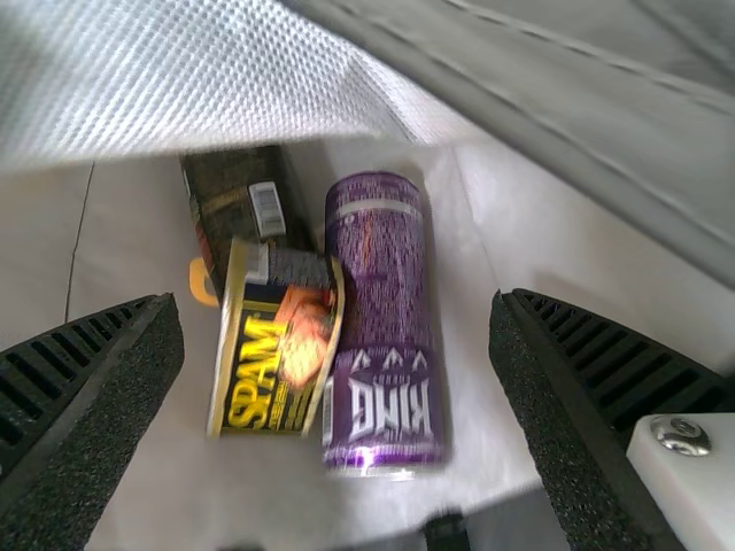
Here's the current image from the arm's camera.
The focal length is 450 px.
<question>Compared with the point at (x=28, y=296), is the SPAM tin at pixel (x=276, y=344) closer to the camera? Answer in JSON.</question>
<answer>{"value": true}</answer>
